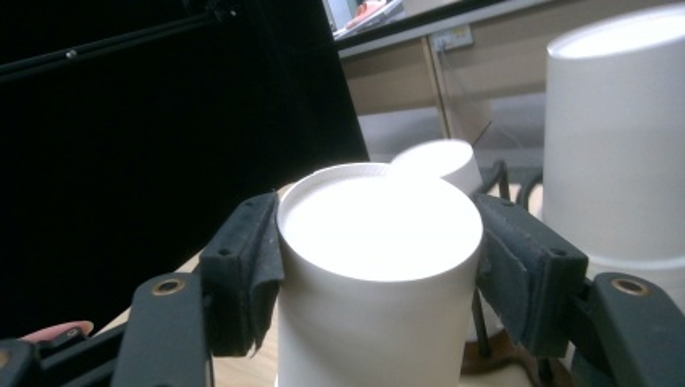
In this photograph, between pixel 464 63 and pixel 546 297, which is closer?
pixel 546 297

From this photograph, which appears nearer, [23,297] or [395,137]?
[23,297]

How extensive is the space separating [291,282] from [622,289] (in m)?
0.067

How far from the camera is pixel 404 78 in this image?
66.09 inches

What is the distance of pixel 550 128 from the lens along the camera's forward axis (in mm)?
156

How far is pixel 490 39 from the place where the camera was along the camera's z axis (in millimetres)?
1382

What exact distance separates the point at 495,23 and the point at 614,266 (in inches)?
57.22

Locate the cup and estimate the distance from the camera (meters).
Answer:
[375, 266], 0.076 meters

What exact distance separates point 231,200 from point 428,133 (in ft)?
4.249

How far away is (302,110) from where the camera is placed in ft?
4.574

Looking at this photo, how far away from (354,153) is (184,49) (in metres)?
0.772

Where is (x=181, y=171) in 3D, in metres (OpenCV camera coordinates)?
(-0.592, -0.080, 1.297)

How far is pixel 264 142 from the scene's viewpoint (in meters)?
1.487

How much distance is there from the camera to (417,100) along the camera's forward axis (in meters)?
1.716

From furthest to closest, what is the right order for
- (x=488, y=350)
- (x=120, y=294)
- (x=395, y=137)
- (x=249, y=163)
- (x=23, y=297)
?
(x=395, y=137) > (x=249, y=163) > (x=120, y=294) > (x=23, y=297) > (x=488, y=350)

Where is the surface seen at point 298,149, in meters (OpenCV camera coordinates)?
(-0.190, -0.192, 1.530)

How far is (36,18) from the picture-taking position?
102.2cm

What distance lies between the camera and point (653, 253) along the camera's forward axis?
14.0 cm
